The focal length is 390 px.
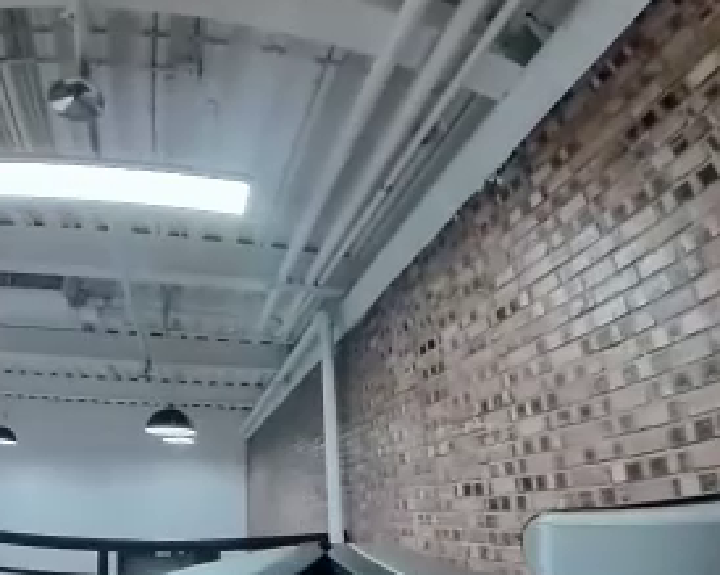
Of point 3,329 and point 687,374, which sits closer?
point 687,374

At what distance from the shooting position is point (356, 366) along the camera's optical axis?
268.6cm

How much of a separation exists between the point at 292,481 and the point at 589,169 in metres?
3.886

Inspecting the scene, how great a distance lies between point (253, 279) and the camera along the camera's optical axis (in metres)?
2.773

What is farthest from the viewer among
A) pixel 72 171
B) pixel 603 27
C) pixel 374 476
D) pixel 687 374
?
pixel 374 476

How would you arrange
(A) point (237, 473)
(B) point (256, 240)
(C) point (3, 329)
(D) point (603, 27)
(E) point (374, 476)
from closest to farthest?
(D) point (603, 27)
(E) point (374, 476)
(B) point (256, 240)
(C) point (3, 329)
(A) point (237, 473)

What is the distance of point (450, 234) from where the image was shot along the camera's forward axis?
1.842 metres

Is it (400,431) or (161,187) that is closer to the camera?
(161,187)

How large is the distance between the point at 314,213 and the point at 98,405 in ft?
16.825

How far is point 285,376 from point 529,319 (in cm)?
335.0

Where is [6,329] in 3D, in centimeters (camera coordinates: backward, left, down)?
(-341.8, 387.8, 32.6)

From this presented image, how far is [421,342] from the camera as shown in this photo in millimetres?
1951

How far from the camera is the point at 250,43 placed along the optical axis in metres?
1.613

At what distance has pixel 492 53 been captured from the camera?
140.8 centimetres

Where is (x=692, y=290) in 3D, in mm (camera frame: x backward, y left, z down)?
(-835, -811, -21)

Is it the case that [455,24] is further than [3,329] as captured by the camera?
No

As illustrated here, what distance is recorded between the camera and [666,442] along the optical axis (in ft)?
2.672

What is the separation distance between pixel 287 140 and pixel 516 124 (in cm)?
120.7

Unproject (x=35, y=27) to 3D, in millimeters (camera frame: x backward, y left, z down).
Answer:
(-1274, 1338, -1188)

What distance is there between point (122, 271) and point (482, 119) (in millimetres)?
2361

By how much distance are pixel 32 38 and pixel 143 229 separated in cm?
149.3

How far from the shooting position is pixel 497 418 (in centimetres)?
137.8

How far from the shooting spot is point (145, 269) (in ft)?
8.177
